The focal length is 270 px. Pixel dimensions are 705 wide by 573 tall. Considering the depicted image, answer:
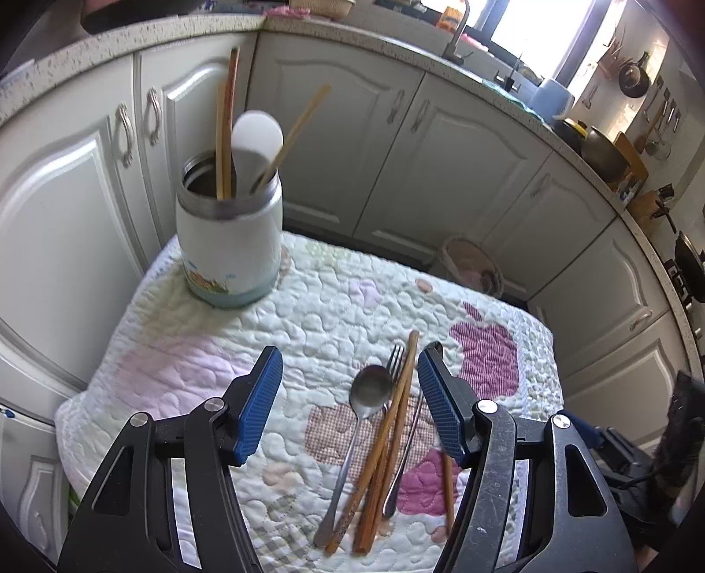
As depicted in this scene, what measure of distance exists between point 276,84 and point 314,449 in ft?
2.686

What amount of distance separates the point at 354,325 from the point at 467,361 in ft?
0.483

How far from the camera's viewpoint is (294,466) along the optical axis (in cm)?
18.8

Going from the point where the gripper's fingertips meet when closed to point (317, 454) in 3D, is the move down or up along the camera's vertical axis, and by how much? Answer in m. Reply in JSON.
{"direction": "down", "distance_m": 0.106}

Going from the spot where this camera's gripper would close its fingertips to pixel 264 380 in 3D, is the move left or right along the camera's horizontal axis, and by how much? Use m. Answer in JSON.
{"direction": "left", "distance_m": 0.030}

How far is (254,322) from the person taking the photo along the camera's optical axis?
253 mm

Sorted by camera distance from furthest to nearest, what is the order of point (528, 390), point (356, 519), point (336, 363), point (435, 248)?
point (435, 248) → point (528, 390) → point (336, 363) → point (356, 519)

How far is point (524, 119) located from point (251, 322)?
809mm

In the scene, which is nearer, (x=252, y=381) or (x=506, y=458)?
(x=506, y=458)

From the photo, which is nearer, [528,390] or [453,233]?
[528,390]

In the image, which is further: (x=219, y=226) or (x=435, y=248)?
(x=435, y=248)

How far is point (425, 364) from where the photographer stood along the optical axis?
0.351ft

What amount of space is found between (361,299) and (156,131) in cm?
44.9

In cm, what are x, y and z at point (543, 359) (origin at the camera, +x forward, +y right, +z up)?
(34.1, 31.0, -11.3)

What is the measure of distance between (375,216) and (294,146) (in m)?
0.369

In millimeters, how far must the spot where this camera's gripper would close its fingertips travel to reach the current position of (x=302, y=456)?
130

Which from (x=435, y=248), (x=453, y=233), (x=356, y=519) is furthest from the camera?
(x=435, y=248)

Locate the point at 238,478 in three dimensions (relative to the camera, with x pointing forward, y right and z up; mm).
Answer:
(168, -89, -154)

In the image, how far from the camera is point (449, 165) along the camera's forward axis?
0.722m

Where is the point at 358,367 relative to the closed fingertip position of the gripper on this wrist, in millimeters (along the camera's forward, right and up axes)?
(126, 9, -42)

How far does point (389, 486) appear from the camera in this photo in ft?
0.638

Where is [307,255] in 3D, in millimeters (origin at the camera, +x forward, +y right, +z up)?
(318, -48, 39)

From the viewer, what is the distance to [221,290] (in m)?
0.230

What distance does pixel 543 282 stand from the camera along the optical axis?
1.031m

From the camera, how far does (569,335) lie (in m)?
0.840

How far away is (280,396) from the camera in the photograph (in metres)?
0.221
